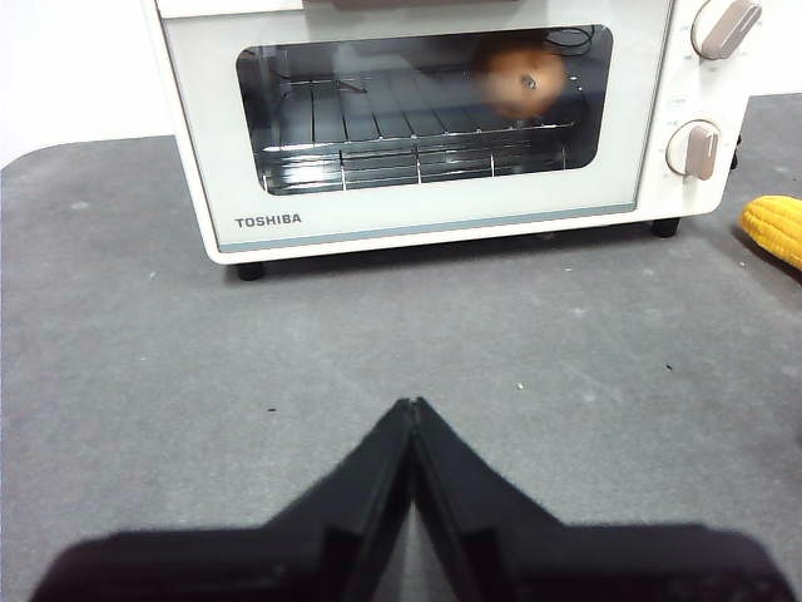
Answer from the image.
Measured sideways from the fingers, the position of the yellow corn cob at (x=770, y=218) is 251 millimetres to the right.
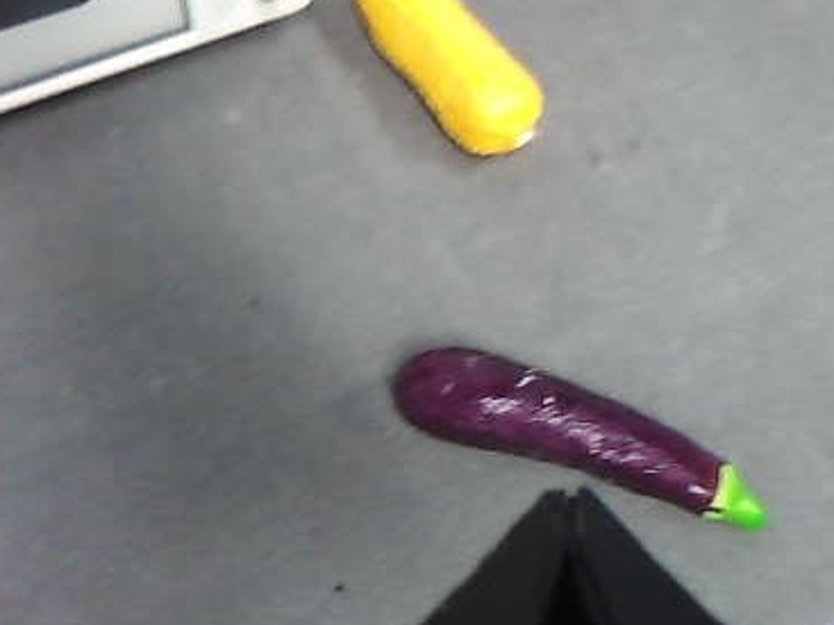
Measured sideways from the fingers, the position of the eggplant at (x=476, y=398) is 40 millimetres to the left.
